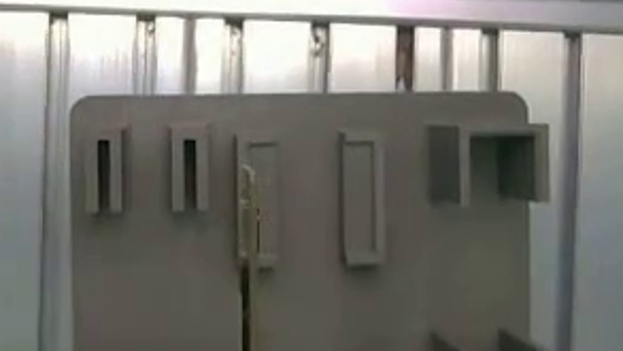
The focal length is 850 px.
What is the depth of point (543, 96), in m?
0.393
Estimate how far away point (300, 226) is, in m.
0.379
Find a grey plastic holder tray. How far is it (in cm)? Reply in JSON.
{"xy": [396, 196], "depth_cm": 38.1}
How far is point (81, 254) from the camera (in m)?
0.375
